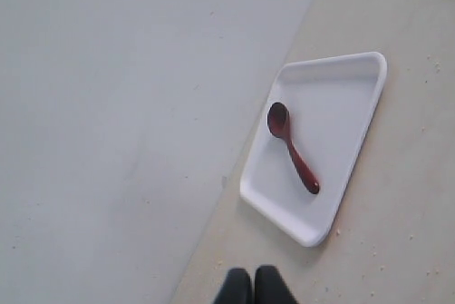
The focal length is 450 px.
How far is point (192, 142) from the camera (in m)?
0.688
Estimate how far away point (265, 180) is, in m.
0.590
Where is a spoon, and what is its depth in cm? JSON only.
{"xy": [277, 116], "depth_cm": 59.3}
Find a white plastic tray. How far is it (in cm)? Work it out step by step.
Location: (330, 94)
Opposite edges: (276, 224), (339, 56)
Size in pixels = sqrt((339 - 276)^2 + (224 - 56)^2) = 179 px
Actual size: about 20.0 cm
Distance = focal length * actual size / size in pixels = 450 * 20.0 / 179 = 50.3 cm
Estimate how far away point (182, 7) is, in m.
0.593
